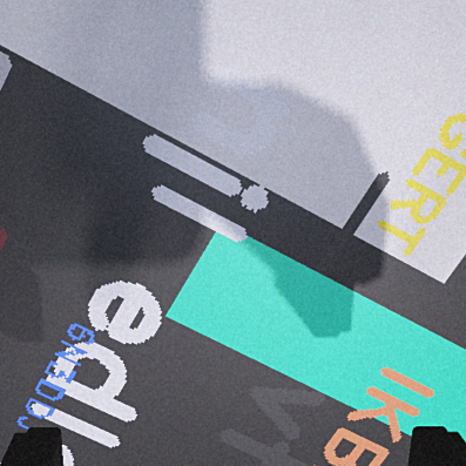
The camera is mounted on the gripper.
Q: Is the spot at pixel column 411, row 297 further left than the gripper is?
1) Yes
2) No
A: 2) No
Q: How far off is the spot at pixel column 366, row 254 from the fingertips in each gripper direction?
1) left 3.5cm / down 2.6cm / forward 3.9cm
2) left 3.5cm / up 2.6cm / forward 3.9cm
3) right 3.5cm / down 2.6cm / forward 3.9cm
4) right 3.5cm / up 2.6cm / forward 3.9cm
A: 4) right 3.5cm / up 2.6cm / forward 3.9cm
Q: up or down in the cam view to aim at the spot at pixel column 411, row 297
1) up
2) down
A: 1) up
Q: What is the forward (approach-axis) distance from the jaw tips to the spot at pixel column 411, row 297?
1) 6.5cm
2) 3.9cm
A: 2) 3.9cm
